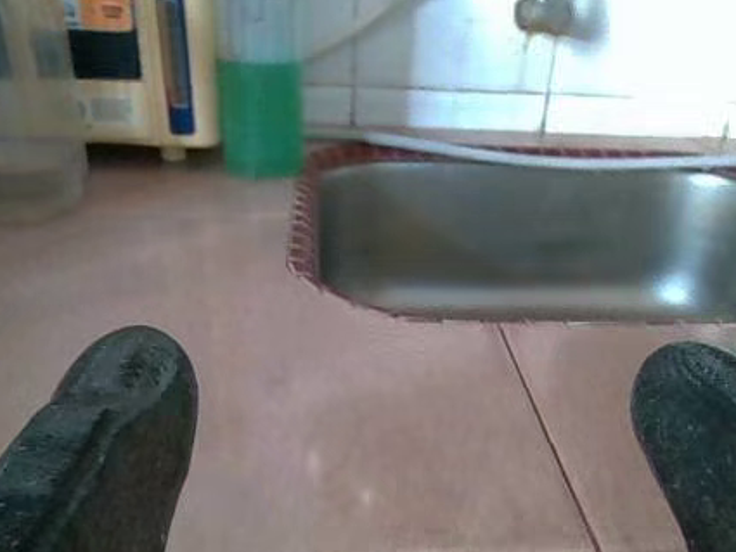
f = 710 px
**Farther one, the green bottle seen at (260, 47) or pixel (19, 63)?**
the green bottle seen at (260, 47)

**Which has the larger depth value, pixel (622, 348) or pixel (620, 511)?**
pixel (622, 348)

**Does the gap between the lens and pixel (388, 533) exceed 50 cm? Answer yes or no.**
no

